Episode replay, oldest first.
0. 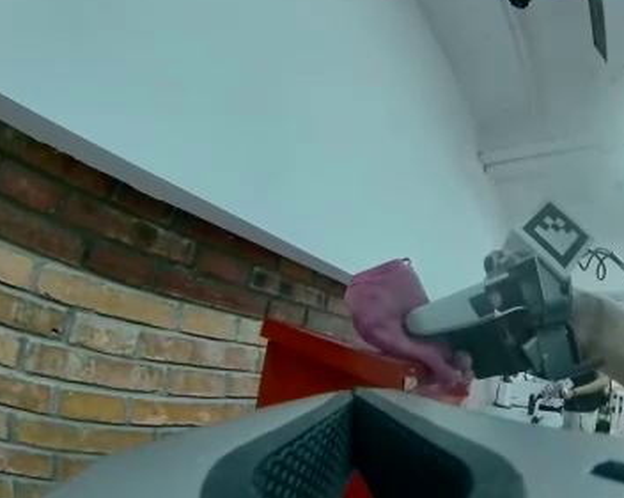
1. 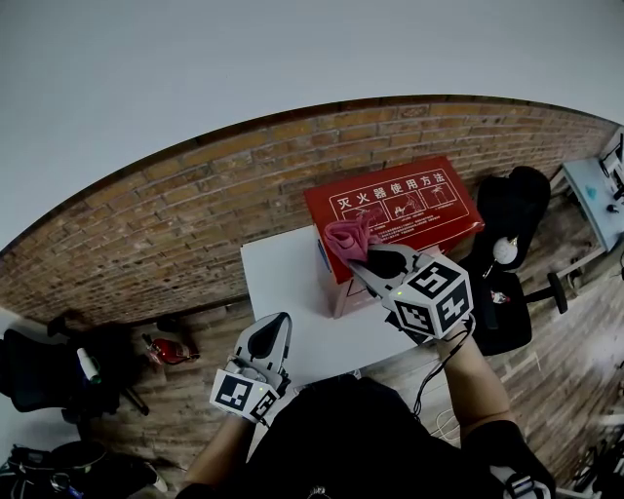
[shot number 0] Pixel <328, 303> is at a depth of 738 mm.
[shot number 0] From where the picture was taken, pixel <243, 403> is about 530 mm away.
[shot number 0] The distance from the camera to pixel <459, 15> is 1213 mm.
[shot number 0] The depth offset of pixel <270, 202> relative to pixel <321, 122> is -101 mm.
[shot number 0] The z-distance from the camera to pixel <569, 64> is 1121 mm.
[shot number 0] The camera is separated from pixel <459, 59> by 1490 mm.
